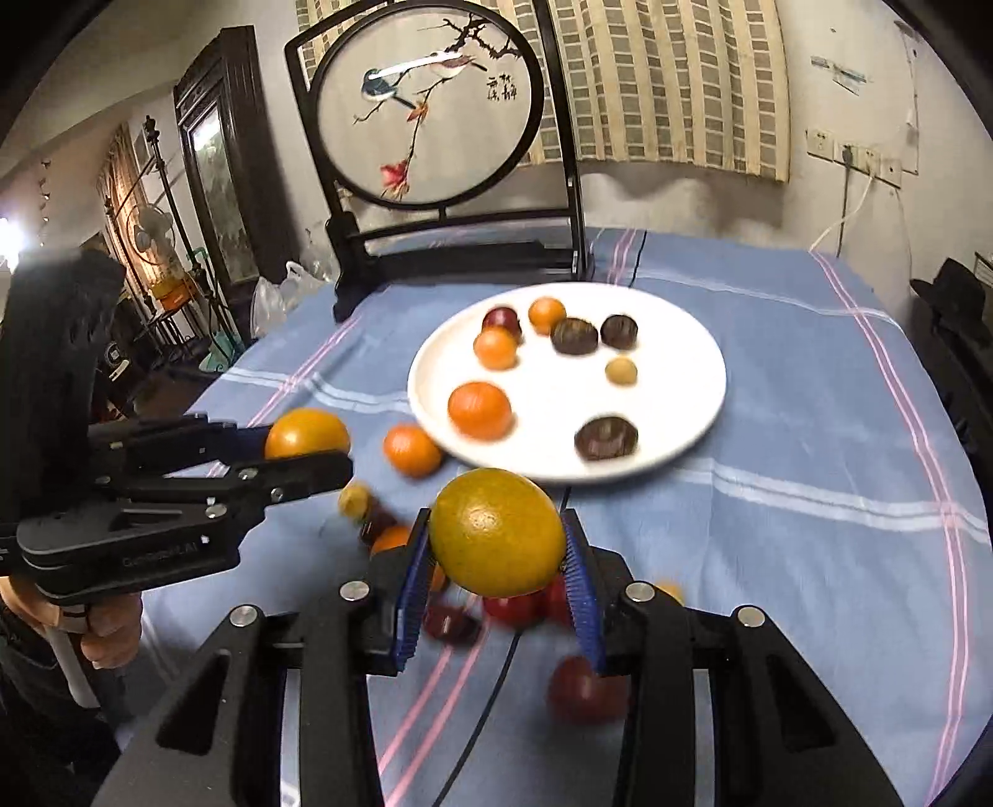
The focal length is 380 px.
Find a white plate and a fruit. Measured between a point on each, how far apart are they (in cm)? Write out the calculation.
White plate: at (674, 401), depth ~ 27.1 cm
Fruit: at (494, 527), depth ~ 9.8 cm
Offset across the image ~ 14.2 cm
Depth offset = 27.1 - 9.8 = 17.3 cm
Straight-line distance = sqrt(offset across the image**2 + depth offset**2) = sqrt(14.2**2 + 17.3**2) = 22.4 cm
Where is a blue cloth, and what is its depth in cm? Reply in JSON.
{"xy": [808, 547], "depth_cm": 17.0}
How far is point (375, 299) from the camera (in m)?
0.523
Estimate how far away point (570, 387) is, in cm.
30.8
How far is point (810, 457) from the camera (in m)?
0.214
